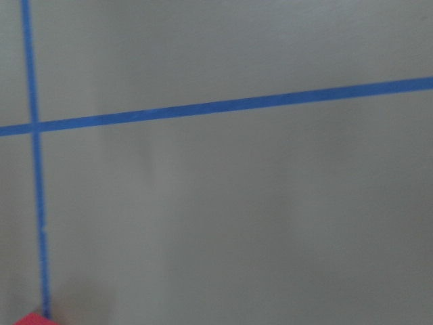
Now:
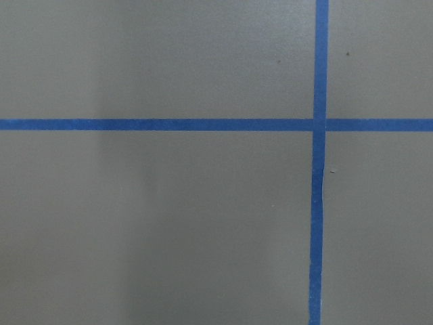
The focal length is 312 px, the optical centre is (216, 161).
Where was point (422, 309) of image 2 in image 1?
out of view
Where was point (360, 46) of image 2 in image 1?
out of view
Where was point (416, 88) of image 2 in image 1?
out of view
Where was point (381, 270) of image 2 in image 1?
out of view
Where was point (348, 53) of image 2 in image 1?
out of view
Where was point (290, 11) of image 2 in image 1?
out of view
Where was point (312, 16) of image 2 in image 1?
out of view
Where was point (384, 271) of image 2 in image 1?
out of view
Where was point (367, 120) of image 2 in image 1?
out of view
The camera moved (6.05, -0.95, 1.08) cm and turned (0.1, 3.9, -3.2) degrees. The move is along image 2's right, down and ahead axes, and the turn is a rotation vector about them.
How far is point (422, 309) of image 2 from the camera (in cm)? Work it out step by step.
Same point in image 1: out of view, so can't triangulate
Estimated depth ≈ 26.3 cm
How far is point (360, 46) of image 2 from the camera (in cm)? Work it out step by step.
Same point in image 1: out of view, so can't triangulate
Estimated depth ≈ 25.8 cm
